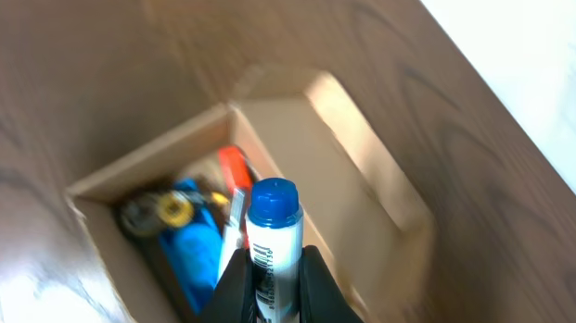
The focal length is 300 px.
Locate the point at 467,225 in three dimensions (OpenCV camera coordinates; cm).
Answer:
(22.2, 7.9, 37.3)

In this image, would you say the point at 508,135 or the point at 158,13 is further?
the point at 508,135

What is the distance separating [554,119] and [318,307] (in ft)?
1.525

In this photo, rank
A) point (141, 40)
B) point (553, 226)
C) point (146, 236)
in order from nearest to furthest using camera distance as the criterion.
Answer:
point (146, 236) < point (141, 40) < point (553, 226)

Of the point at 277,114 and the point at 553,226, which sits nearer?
the point at 277,114

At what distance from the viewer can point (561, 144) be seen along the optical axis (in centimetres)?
38.8

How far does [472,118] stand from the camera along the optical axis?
41.1 centimetres

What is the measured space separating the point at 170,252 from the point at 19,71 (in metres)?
0.257

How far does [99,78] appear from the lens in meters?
0.329

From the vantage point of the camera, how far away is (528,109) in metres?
0.397

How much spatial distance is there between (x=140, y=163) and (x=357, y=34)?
32.3cm

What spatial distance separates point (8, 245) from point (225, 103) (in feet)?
0.826

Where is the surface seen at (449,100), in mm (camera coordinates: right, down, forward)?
(219, -83, 410)

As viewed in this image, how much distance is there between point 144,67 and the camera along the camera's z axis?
1.119ft

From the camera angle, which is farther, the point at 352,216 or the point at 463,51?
the point at 463,51

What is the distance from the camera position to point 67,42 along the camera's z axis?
0.331 m

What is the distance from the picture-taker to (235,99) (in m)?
0.353

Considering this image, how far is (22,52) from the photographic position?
0.319 metres

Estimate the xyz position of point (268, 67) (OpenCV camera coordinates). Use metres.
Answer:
(-0.024, -0.117, 0.371)

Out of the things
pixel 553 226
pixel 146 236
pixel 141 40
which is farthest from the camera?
pixel 553 226

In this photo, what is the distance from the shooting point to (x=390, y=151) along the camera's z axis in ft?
1.237

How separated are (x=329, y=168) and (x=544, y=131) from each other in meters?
0.313

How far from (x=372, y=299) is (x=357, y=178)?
137mm
